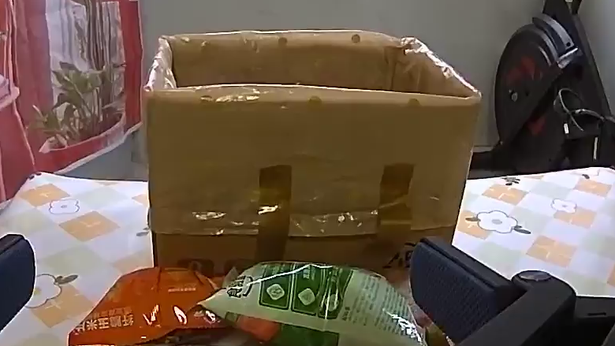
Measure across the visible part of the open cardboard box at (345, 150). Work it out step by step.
Real span ≈ 29.3 cm
Edge pixels: (147, 152), (470, 150)
Span in the image = √((470 - 147)² + (152 - 150)²) = 323 px
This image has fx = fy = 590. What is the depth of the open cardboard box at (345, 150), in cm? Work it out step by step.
Distance = focal length × real span / span in the image = 590 × 29.3 / 323 = 53.5 cm
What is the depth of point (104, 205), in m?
0.742
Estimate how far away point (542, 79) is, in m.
1.554
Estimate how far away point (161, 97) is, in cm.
49.0
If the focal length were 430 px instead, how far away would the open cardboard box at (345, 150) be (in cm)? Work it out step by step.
Distance = focal length × real span / span in the image = 430 × 29.3 / 323 = 39.0 cm
